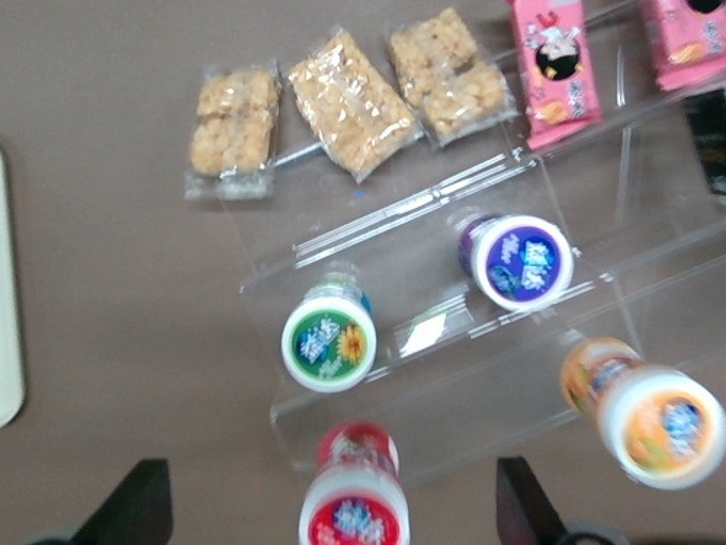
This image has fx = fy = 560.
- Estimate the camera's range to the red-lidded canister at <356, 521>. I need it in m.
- Looks like 0.276m.
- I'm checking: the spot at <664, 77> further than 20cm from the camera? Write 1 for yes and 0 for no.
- 1
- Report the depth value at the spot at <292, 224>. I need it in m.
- The camera is 0.487m from the spot at <292, 224>.
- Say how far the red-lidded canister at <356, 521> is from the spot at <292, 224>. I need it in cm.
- Just about 27.4cm.
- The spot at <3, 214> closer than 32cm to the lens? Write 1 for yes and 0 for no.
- 0
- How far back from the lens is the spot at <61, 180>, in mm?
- Maybe 488mm.
